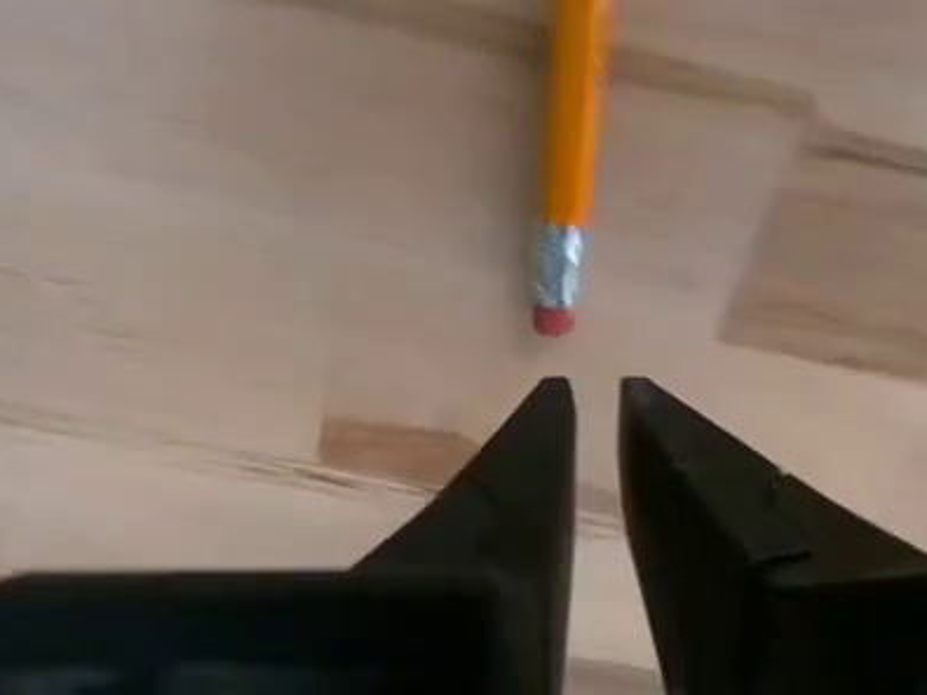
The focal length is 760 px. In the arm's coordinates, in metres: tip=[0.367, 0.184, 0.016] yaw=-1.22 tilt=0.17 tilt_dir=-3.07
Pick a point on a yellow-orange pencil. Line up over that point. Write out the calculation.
Yellow-orange pencil: pixel (557, 250)
Where the gripper would land: (602, 320)
Gap right in the image ≈ -0.008 m
Gap up in the image ≈ 0.014 m
Image right, in the arm's axes = (cos(yaw), sin(yaw)) = (cos(-1.22), sin(-1.22)) = (0.344, -0.939)
Image up, in the arm's axes = (-sin(yaw), cos(yaw)) = (0.939, 0.344)
Move = gap right × image right + gap up × image up = -0.008 × (0.344, -0.939) + 0.014 × (0.939, 0.344) = (0.010, 0.012) m
Target = tip + move = (0.367, 0.184) + (0.010, 0.012) = (0.377, 0.196) m
Distance to move = √(0.010² + 0.012²) = 0.016 m
Already lined up (within 0.02 m)? 0.016 < 0.02, so yes
